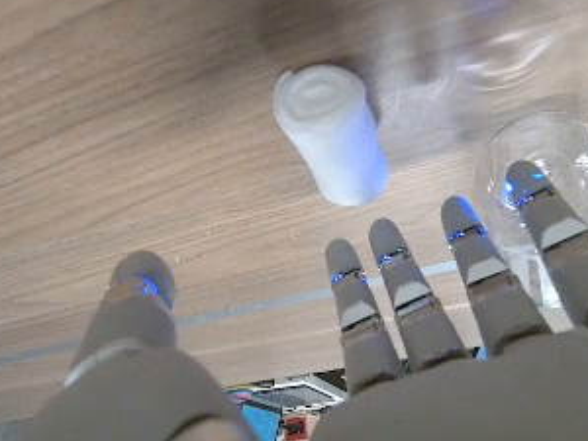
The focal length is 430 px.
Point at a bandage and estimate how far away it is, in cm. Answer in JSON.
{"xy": [330, 132], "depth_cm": 15.8}
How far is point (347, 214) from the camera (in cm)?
26.2
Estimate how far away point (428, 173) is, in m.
0.234
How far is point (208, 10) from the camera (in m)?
0.147
